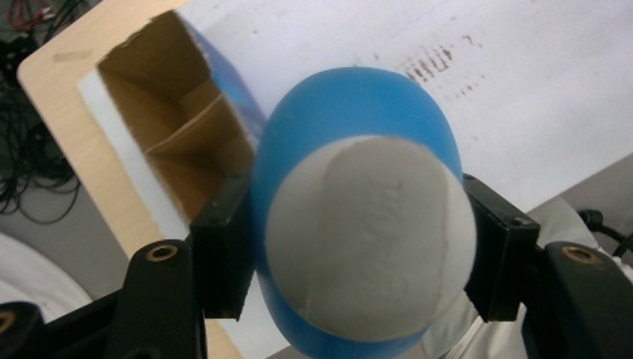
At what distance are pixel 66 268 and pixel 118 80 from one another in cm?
128.8

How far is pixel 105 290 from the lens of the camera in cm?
124.8

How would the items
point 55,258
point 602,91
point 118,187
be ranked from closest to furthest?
1. point 602,91
2. point 118,187
3. point 55,258

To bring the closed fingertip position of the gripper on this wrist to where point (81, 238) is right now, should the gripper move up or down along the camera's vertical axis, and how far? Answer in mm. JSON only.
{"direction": "down", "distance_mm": 221}

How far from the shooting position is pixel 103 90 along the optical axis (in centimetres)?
48.7

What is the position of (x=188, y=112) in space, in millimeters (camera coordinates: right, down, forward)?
(-184, -96, 464)

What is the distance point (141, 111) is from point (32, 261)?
52.83 inches

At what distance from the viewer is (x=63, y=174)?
1.207 metres

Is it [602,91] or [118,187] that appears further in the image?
[118,187]

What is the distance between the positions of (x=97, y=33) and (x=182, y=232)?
1.096 ft

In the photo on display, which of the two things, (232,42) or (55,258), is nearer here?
(232,42)

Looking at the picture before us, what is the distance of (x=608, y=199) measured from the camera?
1.005 meters

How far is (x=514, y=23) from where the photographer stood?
0.424 metres

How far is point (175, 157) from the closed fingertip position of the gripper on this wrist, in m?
0.299

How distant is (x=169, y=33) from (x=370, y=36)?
0.838 ft

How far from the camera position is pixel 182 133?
1.051 ft

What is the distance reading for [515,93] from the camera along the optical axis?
1.406 feet

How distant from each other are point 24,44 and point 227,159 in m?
1.242

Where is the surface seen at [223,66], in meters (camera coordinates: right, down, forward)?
(-0.106, -0.128, 0.366)

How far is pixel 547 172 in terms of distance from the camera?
43.0 centimetres

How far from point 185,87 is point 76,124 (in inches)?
8.41

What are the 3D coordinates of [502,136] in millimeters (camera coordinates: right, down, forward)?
(249, -58, 433)

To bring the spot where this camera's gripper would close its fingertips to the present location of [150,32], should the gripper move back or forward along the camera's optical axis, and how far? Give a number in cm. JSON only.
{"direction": "forward", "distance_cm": 20.3}

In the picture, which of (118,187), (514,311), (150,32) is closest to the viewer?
(514,311)

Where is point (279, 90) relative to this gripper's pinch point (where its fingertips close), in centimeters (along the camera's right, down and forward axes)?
(-6.2, -13.3, 34.4)

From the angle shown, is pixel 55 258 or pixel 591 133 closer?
pixel 591 133

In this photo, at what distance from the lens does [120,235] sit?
51.3 centimetres
